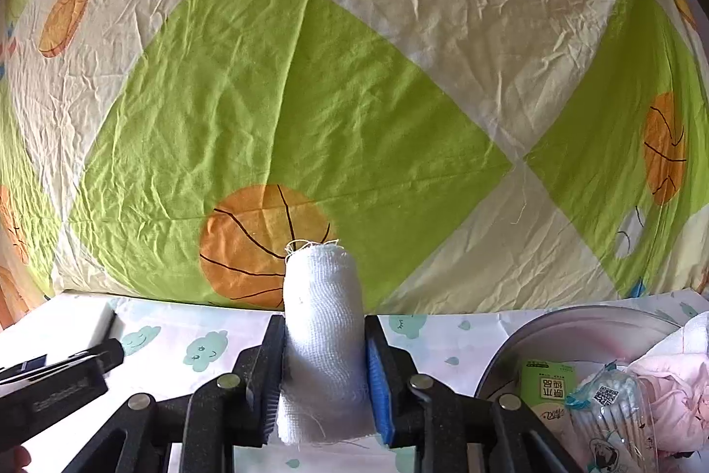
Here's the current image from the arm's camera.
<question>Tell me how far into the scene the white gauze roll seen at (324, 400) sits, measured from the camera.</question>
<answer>~9.2cm</answer>
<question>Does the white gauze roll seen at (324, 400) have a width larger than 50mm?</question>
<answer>no</answer>
